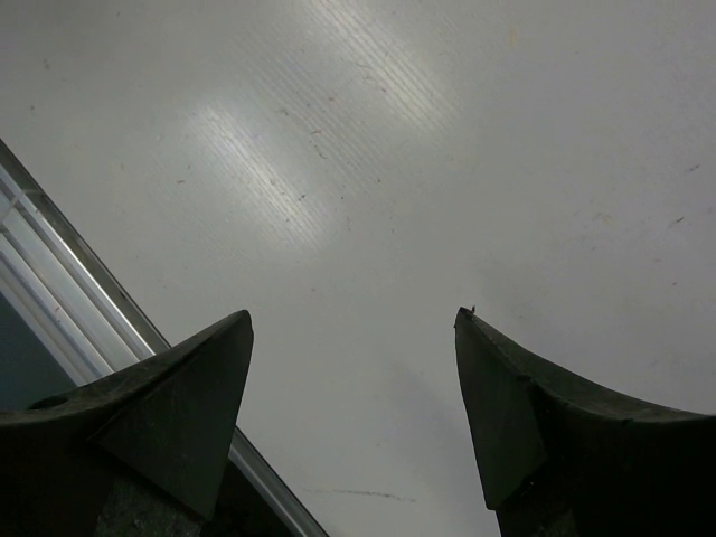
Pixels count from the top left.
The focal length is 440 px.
Query: Guess how far the spot at pixel (x=147, y=199) is from the lens.
Result: 38 cm
Query: Taking 13 cm as the threshold, is the spot at pixel (x=514, y=212) beyond it from the camera? (Y/N)
Result: Y
Query: Does the gap between the lens and the spot at pixel (x=515, y=223) exceed 20 cm? (Y/N)
Result: Y
Query: Could you tell me how far apart the spot at pixel (x=514, y=212) and the spot at pixel (x=527, y=416) really are?
Result: 26 cm
Query: How far is the spot at pixel (x=489, y=346) from me, looking through this camera?
Result: 11 cm
Query: Given the spot at pixel (x=368, y=101) and the spot at pixel (x=527, y=416), return the one closer to the camera.
Result: the spot at pixel (x=527, y=416)
